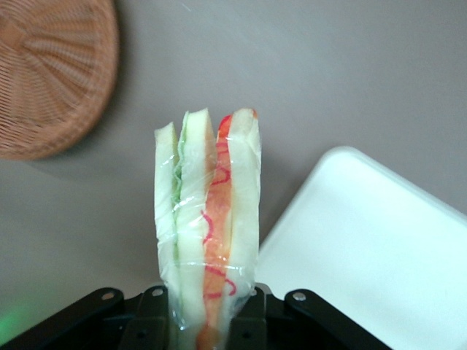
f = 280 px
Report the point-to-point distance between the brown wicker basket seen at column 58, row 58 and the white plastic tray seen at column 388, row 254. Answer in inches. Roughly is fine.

20

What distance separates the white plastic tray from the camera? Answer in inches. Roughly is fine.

16

